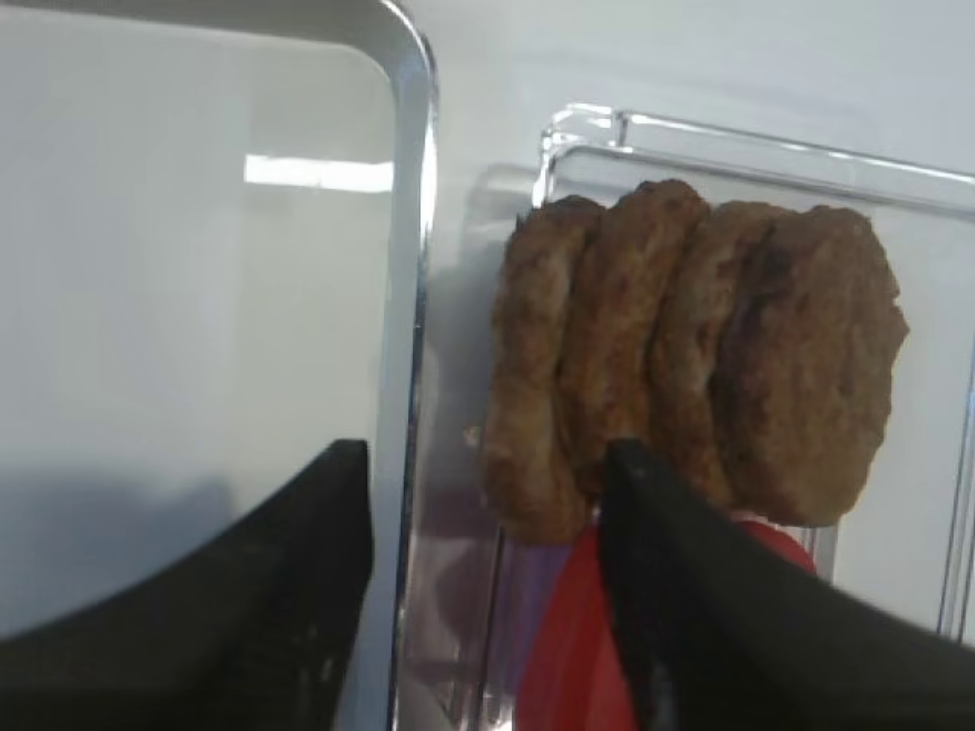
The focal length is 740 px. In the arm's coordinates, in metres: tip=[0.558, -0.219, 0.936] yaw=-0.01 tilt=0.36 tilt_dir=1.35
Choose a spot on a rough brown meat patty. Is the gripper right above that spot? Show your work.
Rough brown meat patty: pixel (537, 501)
Going straight down, the gripper lands at: (475, 456)
Error right in the picture ≈ 0.013 m
Error up in the picture ≈ -0.010 m
Picture right, in the arm's axes = (cos(yaw), sin(yaw)) = (cos(-0.01), sin(-0.01)) = (1.000, -0.010)
Picture up, in the arm's axes = (-sin(yaw), cos(yaw)) = (0.010, 1.000)
Move = error right × picture right + error up × picture up = 0.013 × (1.000, -0.010) + (-0.010) × (0.010, 1.000) = (0.013, -0.010) m
New position = tip + move = (0.558, -0.219) + (0.013, -0.010) = (0.571, -0.229) m
Length of the move = √(0.013² + (-0.010)²) = 0.016 m
Lined up (within 0.02 m)? 0.016 < 0.02, so yes
